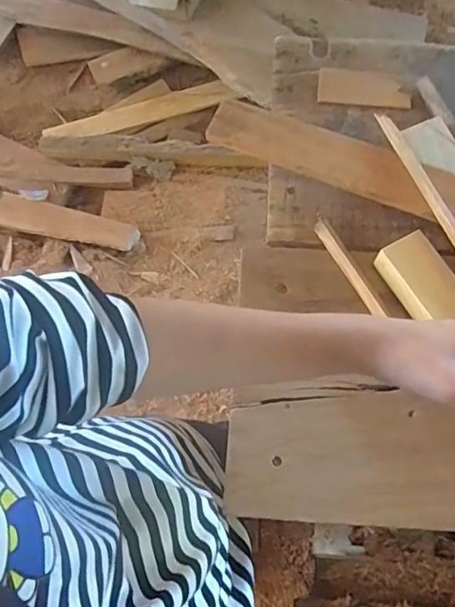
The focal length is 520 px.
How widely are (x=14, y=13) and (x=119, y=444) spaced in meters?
1.737

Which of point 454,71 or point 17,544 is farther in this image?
point 454,71

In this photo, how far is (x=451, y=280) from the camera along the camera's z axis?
0.501 meters

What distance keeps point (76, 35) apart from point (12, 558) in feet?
5.935

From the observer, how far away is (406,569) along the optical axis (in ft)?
1.779

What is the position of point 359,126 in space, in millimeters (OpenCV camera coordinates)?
(148, -198, 586)

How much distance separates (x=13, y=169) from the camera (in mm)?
1526

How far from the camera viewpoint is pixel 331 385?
483 mm

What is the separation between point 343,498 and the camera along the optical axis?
0.440 metres

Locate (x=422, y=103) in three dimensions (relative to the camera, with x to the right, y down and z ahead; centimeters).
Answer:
(22.1, -22.6, 59.2)

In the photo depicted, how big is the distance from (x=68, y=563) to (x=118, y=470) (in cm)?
12.9

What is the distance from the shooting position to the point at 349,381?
1.587ft

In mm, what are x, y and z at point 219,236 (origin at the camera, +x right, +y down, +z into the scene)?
(-22, -181, 1429)

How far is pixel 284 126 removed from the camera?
53.2cm

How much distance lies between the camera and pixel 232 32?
164.4 centimetres

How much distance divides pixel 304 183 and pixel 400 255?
0.133m

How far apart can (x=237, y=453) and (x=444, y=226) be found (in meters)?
0.293

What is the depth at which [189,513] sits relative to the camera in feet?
1.281

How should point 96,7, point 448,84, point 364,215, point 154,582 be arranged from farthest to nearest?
point 96,7 → point 448,84 → point 364,215 → point 154,582

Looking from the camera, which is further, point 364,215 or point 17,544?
point 364,215

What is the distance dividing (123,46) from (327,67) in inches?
49.60

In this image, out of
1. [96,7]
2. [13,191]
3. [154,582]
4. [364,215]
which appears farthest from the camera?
[96,7]

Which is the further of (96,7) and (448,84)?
(96,7)
